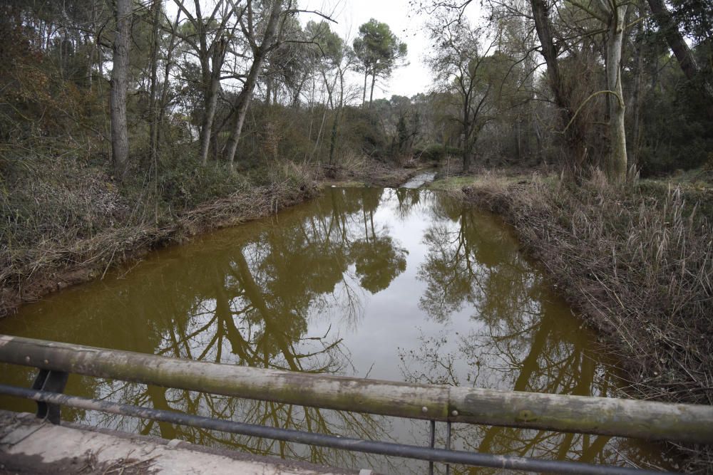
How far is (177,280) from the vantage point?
6988 mm

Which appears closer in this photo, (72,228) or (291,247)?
(72,228)

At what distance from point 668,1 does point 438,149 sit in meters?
21.0

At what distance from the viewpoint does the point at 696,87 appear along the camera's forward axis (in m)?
11.7

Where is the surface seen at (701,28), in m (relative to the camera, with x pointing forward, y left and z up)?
(9.91, -8.16, 4.96)

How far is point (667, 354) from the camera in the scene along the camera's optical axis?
3.63 meters

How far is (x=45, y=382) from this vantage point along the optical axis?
2143 mm

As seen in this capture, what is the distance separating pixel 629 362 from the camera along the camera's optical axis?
4.09 meters

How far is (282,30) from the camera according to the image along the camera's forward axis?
12.7m

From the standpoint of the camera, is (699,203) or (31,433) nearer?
(31,433)

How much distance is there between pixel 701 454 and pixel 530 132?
2790 centimetres

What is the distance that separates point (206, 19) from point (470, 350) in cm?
1323

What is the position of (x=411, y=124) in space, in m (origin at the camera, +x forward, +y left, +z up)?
(30.64, -3.99, 8.30)

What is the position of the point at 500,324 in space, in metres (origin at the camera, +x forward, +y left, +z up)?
(5.65, -1.94, -1.17)

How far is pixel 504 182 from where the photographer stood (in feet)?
47.5

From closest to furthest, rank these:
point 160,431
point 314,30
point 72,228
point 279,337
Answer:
point 160,431, point 279,337, point 72,228, point 314,30

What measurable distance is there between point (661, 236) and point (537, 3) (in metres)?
7.90

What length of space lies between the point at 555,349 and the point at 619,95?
23.9 ft

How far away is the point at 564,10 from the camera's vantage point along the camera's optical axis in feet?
52.3

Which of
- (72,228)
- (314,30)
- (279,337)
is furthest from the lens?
(314,30)

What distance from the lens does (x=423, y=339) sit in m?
5.15

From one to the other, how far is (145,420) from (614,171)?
10183mm

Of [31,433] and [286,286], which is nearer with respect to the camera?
[31,433]
